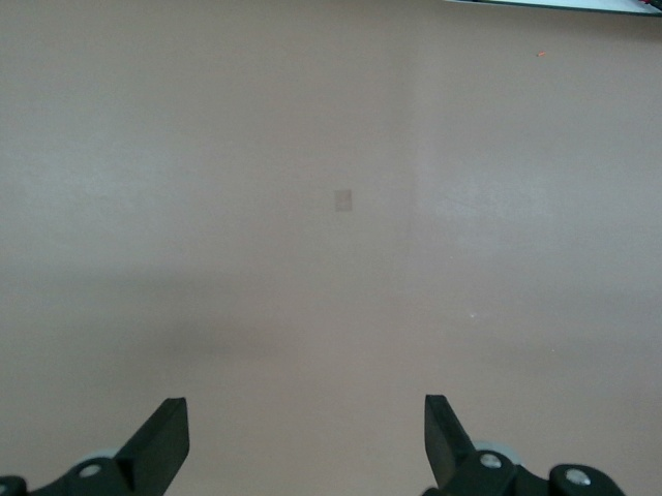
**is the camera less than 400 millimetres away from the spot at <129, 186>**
No.

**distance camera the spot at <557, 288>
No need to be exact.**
Roughly 567 millimetres.

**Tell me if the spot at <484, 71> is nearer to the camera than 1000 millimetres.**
Yes.

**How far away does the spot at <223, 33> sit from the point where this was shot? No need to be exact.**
Roughly 539 millimetres.

